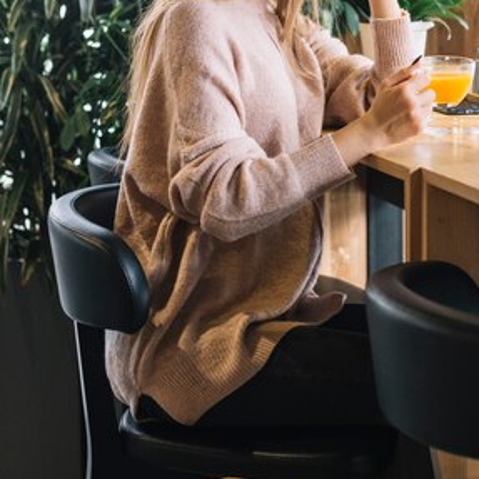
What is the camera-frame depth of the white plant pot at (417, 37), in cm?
302.5
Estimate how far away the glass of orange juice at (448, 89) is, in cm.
259.4
